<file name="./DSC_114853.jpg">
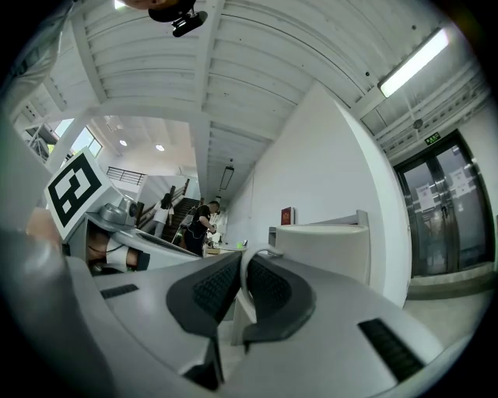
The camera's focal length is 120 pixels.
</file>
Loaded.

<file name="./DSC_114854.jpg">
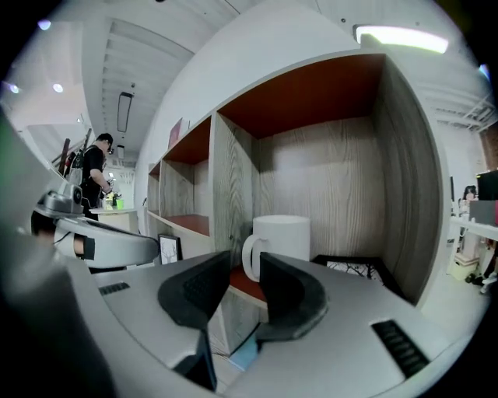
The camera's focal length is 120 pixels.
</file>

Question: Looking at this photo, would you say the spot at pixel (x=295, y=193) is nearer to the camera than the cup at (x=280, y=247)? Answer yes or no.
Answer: no

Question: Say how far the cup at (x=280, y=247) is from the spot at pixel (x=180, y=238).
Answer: approx. 58.0 centimeters

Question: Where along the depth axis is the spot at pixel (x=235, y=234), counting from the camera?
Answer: approx. 19.6 centimeters

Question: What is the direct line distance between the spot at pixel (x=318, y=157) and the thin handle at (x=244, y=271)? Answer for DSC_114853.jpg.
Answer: approx. 106.0 centimeters

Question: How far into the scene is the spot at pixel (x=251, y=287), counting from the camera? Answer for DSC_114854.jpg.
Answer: approx. 13.8 centimeters

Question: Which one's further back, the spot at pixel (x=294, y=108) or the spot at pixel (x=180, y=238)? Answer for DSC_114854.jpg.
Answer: the spot at pixel (x=180, y=238)

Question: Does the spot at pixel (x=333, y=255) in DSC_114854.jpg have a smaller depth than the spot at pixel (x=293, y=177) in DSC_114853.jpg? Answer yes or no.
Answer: yes

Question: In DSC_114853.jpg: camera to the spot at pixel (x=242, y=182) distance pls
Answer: approx. 365.4 centimeters

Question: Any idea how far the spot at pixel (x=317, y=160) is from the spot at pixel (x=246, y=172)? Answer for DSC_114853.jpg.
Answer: approx. 234.5 centimeters

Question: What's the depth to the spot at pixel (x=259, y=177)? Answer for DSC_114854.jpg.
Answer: approx. 26.7 centimeters

